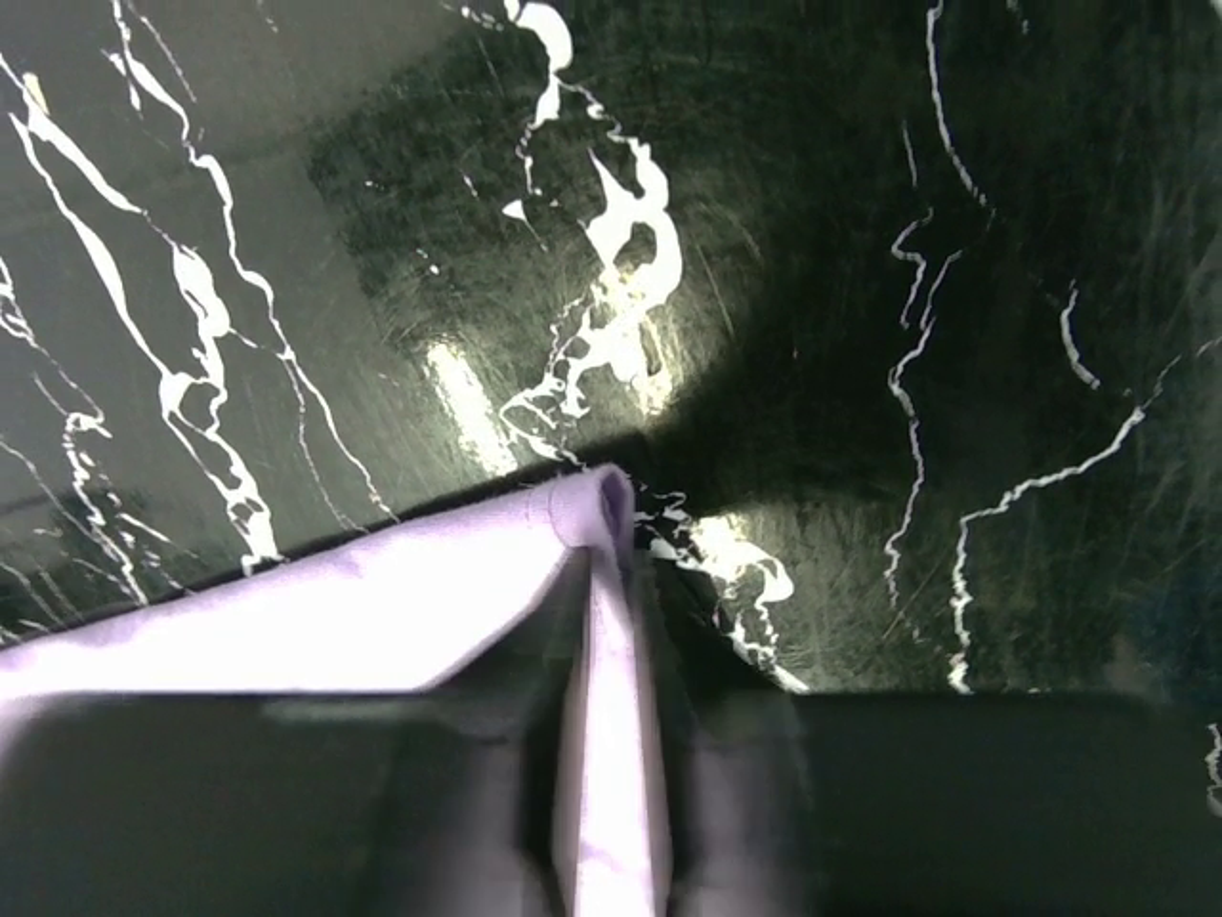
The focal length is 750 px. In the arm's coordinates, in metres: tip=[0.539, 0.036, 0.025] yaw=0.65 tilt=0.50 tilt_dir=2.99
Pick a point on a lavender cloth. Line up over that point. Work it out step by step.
Lavender cloth: at (426, 591)
Going straight down, the gripper lands at: (615, 555)
Offset right in the picture ≈ -0.053 m
Offset up in the picture ≈ -0.029 m
Picture right, in the arm's axes = (cos(yaw), sin(yaw)) = (cos(0.65), sin(0.65)) = (0.796, 0.605)
Picture up, in the arm's axes = (-sin(yaw), cos(yaw)) = (-0.605, 0.796)
Move = offset right × picture right + offset up × picture up = -0.053 × (0.796, 0.605) + (-0.029) × (-0.605, 0.796) = (-0.025, -0.055) m
Target = tip + move = (0.539, 0.036) + (-0.025, -0.055) = (0.514, -0.019) m
Length of the move = √((-0.025)² + (-0.055)²) = 0.060 m
Already lined up (within 0.02 m)? 0.060 ≥ 0.02, so no
